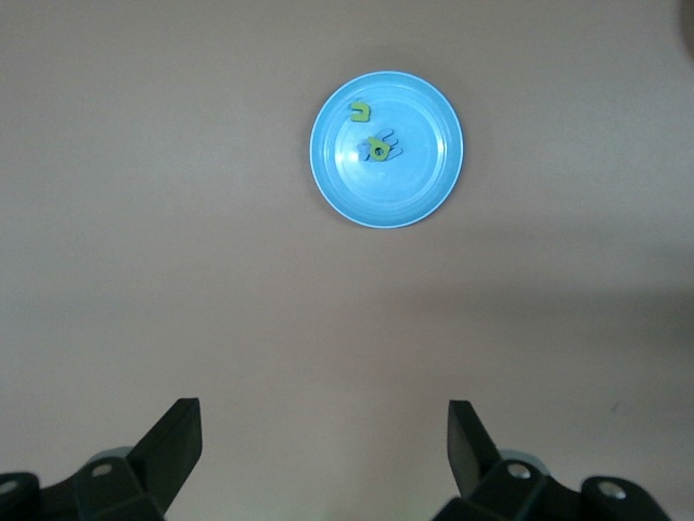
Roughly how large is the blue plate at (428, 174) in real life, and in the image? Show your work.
Actual size ≈ 19.8 cm
Edge pixels: (386, 72), (386, 228)
Size in the image = 228 - 72 = 156 px
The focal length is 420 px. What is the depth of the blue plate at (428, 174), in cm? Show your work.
Distance = focal length * actual size / size in the image = 420 * 19.8 / 156 = 53.3 cm
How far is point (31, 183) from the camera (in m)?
0.603
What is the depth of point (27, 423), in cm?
67.2
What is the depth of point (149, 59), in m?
0.565
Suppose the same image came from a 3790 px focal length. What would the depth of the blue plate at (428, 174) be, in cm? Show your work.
Distance = focal length * actual size / size in the image = 3790 * 19.8 / 156 = 481.0 cm
